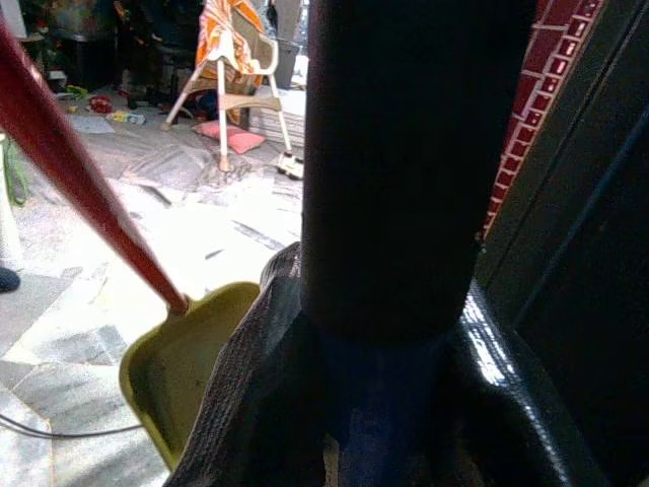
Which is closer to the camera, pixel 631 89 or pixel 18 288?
pixel 631 89

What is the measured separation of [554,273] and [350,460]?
635 millimetres

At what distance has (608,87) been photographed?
47.5 centimetres

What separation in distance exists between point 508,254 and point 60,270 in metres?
1.258

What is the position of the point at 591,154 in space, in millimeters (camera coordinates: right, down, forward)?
(333, -102, 518)

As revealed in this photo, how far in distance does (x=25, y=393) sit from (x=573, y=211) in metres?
1.115

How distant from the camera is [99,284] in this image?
4.083 ft

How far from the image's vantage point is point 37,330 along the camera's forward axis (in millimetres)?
1050

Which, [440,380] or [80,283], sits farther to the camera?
[80,283]

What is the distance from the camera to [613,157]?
521mm

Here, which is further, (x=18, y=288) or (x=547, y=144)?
(x=18, y=288)

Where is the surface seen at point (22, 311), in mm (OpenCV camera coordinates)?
(-798, 200, 1089)

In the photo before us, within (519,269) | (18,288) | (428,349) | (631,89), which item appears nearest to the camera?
(428,349)

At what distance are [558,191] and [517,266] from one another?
12.2cm

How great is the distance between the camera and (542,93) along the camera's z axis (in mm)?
488

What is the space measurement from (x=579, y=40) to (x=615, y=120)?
11.2 cm

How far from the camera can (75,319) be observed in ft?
3.652

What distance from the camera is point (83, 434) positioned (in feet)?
2.826

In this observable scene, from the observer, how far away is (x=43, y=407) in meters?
0.889

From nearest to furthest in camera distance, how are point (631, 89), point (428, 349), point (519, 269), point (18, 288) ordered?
point (428, 349)
point (631, 89)
point (519, 269)
point (18, 288)

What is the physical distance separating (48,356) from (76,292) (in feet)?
0.793

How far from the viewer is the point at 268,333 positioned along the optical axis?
0.061m

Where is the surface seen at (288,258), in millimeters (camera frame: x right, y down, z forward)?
(-7, 4, 75)
